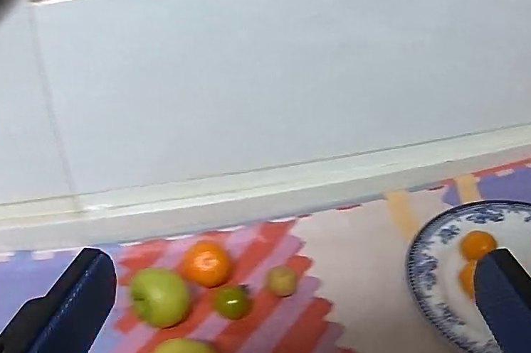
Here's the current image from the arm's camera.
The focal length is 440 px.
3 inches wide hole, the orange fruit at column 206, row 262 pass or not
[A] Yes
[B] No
A
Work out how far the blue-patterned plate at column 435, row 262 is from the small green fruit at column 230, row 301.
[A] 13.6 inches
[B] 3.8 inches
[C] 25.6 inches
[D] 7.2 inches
D
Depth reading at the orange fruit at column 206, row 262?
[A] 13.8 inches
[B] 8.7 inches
A
